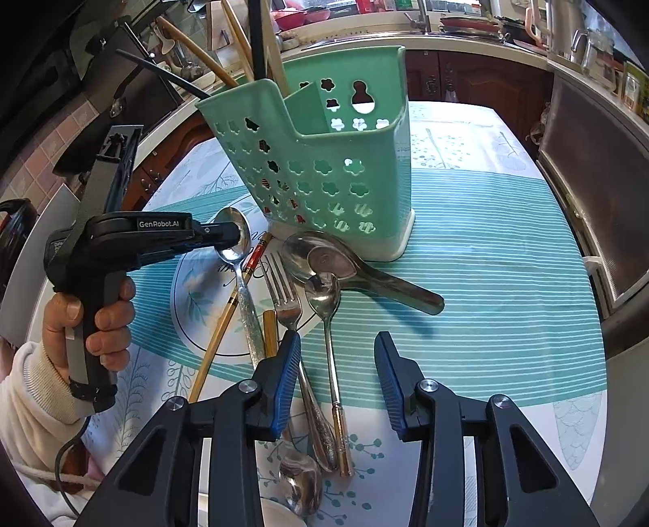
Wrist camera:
Input: Does the spot at x=296, y=276 or the steel spoon seen at x=234, y=255 sit farther from the camera? Reply in plain English.
Output: It would be the steel spoon seen at x=234, y=255.
Input: So how far away from us is the fork in this picture? Reply in plain English.
Output: About 17.7 cm.
Input: The spot at x=441, y=322 and the spot at x=422, y=430: which one is nearer to the camera? Reply in plain English.
Output: Going with the spot at x=422, y=430.
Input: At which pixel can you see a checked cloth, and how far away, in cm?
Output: This photo doesn't show any checked cloth.
Input: Tell me the distance from the viewpoint to the smaller spoon seen at x=325, y=300. Reply in plain English.
Output: Roughly 16.1 cm.
